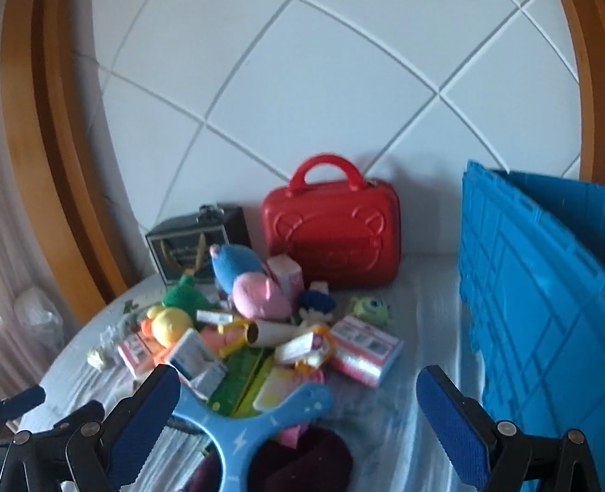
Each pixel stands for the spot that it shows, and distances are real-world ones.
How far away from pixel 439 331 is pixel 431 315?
0.150ft

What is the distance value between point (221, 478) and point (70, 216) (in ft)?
2.79

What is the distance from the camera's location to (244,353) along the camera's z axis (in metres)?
0.42

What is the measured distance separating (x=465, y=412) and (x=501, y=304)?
0.790ft

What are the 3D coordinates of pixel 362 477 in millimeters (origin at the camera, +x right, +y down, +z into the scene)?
(74, 273, 256)

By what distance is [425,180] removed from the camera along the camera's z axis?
2.059 feet

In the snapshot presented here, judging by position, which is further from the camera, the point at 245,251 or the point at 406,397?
the point at 245,251

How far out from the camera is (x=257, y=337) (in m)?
0.44

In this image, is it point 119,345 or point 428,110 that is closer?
point 119,345

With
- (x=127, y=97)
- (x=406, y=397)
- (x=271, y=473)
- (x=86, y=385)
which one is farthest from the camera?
(x=127, y=97)

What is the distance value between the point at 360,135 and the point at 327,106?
3.85 inches

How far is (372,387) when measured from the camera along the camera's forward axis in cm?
37.9

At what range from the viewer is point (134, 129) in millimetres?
669

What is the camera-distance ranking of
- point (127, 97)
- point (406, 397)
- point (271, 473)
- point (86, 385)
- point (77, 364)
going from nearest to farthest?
point (271, 473) < point (406, 397) < point (86, 385) < point (77, 364) < point (127, 97)

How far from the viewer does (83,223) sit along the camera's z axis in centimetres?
70.7

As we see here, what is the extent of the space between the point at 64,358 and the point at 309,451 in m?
0.67

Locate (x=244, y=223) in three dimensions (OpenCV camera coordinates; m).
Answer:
(-0.151, -0.061, 0.742)

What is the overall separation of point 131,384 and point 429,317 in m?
0.59

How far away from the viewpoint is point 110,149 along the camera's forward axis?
0.70 meters

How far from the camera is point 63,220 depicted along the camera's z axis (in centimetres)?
66.5

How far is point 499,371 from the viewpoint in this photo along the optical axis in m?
0.23

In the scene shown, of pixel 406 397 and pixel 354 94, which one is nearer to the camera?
pixel 406 397

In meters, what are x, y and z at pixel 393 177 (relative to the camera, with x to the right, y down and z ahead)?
(0.210, -0.165, 0.639)
